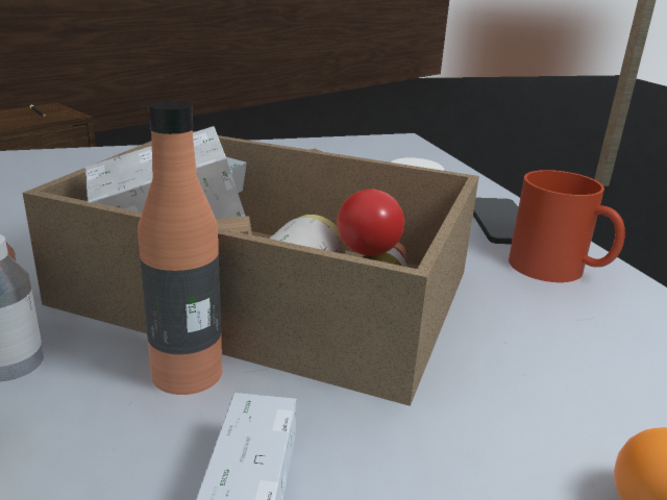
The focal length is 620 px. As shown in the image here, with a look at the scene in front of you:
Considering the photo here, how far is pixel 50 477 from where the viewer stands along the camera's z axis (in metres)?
0.424

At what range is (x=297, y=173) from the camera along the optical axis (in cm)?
74.8

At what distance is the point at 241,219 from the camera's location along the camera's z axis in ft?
1.887

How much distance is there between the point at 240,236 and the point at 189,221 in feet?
0.207

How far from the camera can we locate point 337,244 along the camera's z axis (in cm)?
64.8

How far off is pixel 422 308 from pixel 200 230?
176mm

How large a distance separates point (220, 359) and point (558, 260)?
40.6 cm

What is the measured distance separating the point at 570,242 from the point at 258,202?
1.222 ft

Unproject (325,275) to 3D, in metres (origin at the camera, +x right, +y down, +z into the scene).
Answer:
(-0.006, 0.020, 0.491)

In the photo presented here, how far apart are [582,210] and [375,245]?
0.810ft

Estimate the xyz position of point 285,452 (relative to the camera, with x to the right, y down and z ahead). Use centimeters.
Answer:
(-3.2, 13.2, 40.6)

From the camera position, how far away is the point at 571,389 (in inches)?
21.40

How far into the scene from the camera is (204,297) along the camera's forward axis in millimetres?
481

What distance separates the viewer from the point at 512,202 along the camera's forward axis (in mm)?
933

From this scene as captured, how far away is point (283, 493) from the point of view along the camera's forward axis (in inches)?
16.55

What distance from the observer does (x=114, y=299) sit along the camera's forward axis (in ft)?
1.916

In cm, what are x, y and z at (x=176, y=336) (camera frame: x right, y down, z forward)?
(-12.2, 6.8, 48.5)
